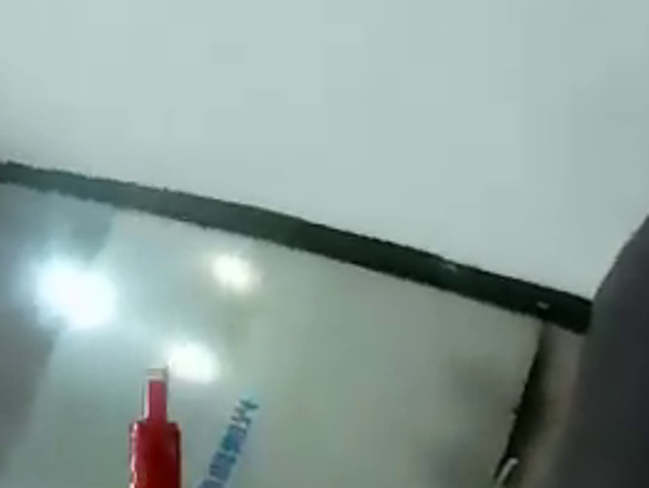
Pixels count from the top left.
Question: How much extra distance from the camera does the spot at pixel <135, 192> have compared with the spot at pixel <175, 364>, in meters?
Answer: 0.151

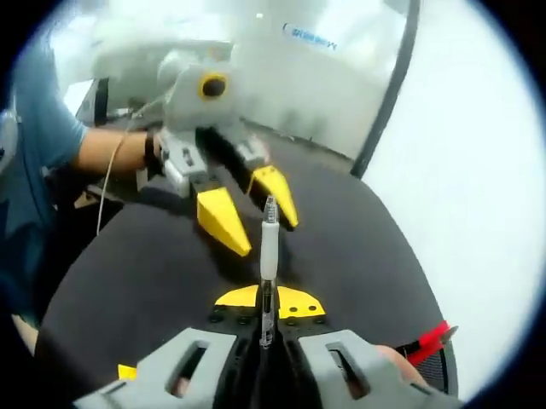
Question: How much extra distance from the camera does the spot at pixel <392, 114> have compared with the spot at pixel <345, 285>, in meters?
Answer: 0.365

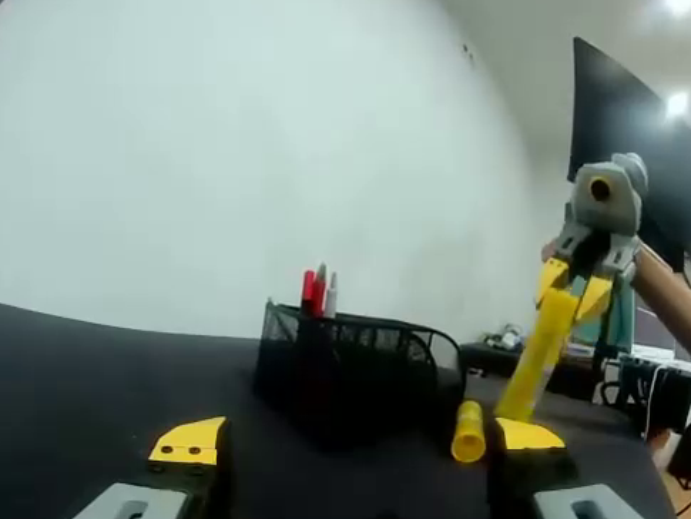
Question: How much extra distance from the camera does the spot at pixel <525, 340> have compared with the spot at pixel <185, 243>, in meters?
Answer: 0.955

